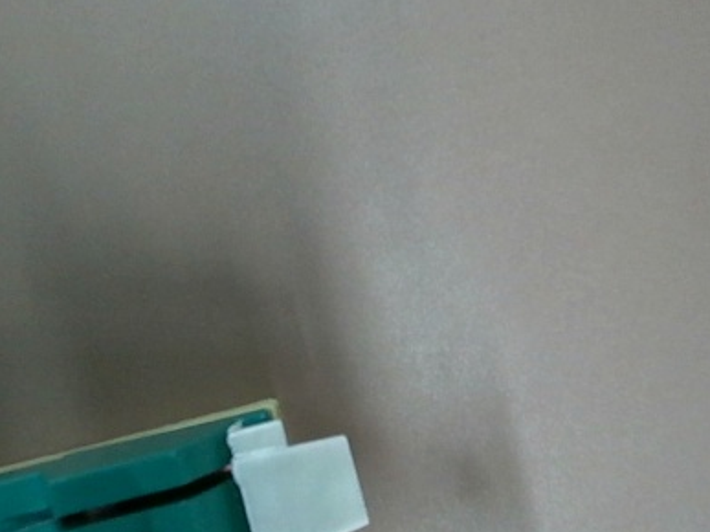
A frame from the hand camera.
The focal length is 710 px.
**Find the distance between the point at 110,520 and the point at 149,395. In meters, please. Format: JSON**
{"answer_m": 0.051}

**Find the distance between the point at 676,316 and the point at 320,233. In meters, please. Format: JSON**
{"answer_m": 0.110}

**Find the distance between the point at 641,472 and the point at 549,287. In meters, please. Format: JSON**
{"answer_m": 0.063}

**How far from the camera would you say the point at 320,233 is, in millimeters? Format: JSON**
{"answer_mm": 206}

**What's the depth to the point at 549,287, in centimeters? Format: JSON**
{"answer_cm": 20.8}

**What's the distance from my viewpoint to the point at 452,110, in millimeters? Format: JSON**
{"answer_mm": 211}

